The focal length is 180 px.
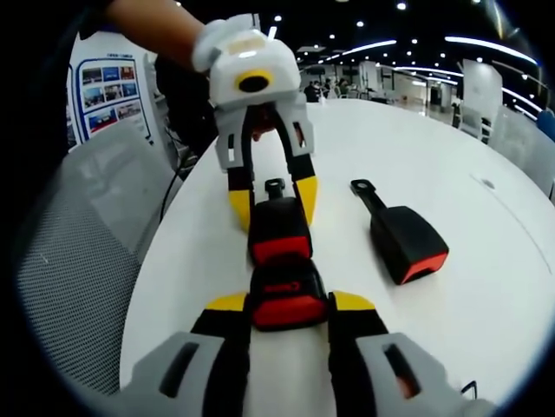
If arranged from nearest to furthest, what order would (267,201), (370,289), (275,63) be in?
(275,63), (370,289), (267,201)

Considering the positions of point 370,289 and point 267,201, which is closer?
point 370,289

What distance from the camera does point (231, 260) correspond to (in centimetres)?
16.2

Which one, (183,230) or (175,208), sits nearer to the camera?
(183,230)

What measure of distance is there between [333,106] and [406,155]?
2.602ft

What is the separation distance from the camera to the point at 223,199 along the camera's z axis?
248mm

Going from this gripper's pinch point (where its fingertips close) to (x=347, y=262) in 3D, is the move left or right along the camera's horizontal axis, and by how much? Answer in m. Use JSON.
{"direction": "right", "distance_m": 0.049}

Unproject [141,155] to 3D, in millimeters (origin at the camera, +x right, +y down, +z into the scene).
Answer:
(-265, -109, 253)

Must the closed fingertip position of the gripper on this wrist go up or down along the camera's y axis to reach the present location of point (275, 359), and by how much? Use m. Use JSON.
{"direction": "down", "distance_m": 0.032}

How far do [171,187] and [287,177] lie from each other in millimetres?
229

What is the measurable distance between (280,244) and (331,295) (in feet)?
0.171

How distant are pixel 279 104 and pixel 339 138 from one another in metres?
0.289

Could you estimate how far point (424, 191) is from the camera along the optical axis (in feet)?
0.660

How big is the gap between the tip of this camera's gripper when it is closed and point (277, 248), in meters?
0.037

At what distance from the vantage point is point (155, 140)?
5.481 feet

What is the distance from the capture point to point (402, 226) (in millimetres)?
127

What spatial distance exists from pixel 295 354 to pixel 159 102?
262.6 centimetres

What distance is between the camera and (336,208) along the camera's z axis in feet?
0.652

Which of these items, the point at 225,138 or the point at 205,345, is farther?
the point at 225,138

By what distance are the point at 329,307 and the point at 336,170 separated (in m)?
0.217

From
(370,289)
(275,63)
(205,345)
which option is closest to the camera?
(205,345)

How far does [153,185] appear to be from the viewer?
0.271 metres

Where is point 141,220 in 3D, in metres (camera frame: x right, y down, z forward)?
(-0.225, 0.011, 0.227)

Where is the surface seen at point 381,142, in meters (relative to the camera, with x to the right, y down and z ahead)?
(0.227, -0.162, 0.358)

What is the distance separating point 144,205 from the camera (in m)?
0.241

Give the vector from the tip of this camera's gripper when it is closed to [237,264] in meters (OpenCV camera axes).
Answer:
(-0.046, -0.016, 0.032)

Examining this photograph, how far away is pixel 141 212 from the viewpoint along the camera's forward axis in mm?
232
